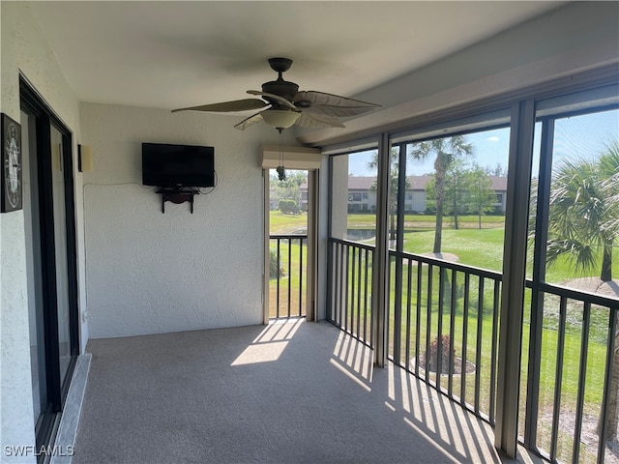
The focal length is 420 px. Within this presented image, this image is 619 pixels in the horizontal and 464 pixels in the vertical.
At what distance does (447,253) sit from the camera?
296 centimetres

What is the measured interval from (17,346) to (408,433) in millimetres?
2047

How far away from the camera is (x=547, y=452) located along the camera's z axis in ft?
7.41

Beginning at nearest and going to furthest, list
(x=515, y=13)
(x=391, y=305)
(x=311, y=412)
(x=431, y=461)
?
(x=515, y=13) < (x=431, y=461) < (x=311, y=412) < (x=391, y=305)

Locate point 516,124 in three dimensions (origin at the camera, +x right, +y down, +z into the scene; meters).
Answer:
(1.08, -0.56, 2.15)

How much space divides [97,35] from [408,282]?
264 centimetres

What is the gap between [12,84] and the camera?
1461mm

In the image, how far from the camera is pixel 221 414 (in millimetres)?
2648

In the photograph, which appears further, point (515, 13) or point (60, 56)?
point (60, 56)

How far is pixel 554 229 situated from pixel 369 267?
2.00m

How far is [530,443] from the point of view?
2311mm

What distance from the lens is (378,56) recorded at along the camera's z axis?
2.42 m

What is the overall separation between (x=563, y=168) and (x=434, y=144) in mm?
1057

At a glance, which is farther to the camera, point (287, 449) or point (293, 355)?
point (293, 355)

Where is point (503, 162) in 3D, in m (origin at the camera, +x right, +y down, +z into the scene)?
(1.15, -0.41, 2.46)

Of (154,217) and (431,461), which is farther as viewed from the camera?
(154,217)

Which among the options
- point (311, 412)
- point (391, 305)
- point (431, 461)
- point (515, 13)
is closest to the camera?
point (515, 13)

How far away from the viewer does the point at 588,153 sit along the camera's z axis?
6.41 feet

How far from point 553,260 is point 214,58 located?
218cm

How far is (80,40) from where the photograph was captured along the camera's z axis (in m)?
2.18

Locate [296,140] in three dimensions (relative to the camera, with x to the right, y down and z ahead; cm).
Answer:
(-14, -98, 445)

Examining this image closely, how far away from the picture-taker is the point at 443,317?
9.98 feet

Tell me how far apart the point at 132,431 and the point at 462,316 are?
87.8 inches
